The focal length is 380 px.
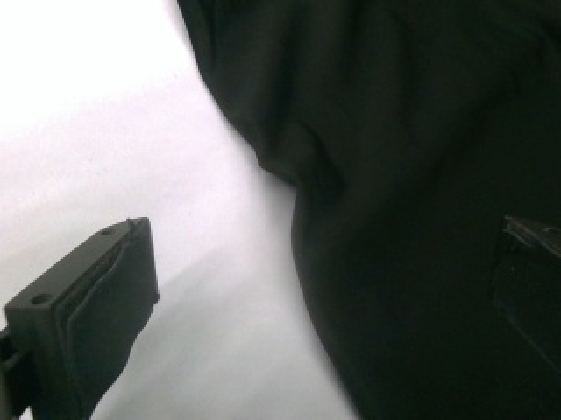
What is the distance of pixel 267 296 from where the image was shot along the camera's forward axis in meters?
0.125

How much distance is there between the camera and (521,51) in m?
0.200

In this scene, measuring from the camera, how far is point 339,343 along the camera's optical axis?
122 millimetres

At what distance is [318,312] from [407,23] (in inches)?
6.13

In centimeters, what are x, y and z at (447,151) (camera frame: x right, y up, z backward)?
(7.3, 2.5, -16.4)

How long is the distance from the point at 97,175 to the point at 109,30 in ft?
0.233

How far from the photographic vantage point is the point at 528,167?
6.66 inches

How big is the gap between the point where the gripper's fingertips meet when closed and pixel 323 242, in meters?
0.023

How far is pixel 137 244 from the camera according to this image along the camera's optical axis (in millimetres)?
86

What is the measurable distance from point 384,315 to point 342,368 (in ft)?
0.076

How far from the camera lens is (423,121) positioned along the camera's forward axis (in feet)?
0.551

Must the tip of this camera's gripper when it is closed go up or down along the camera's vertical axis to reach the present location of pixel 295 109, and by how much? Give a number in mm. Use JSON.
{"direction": "up", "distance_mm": 50}

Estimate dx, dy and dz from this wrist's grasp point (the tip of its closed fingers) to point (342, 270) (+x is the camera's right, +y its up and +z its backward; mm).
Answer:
(11, -14, -19)

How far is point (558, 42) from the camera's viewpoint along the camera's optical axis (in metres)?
0.207

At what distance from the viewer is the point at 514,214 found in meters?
0.157

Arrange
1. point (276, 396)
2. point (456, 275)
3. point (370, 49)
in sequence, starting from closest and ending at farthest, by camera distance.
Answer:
point (276, 396), point (456, 275), point (370, 49)

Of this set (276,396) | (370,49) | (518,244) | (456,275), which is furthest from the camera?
(370,49)

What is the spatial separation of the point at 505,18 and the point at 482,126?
8.3cm

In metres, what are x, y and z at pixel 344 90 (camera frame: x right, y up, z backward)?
(0.028, 0.053, -0.168)

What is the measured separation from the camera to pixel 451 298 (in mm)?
136

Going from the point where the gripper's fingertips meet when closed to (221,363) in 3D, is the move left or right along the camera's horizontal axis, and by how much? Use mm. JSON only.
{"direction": "left", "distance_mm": 28}

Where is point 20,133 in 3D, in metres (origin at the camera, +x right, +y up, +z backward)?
(-0.092, 0.027, -0.134)

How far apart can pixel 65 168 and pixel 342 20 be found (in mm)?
142

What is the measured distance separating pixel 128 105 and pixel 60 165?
0.034 metres

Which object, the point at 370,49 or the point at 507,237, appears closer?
the point at 507,237

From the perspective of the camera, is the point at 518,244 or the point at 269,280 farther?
the point at 269,280

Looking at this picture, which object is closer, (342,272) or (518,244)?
(518,244)
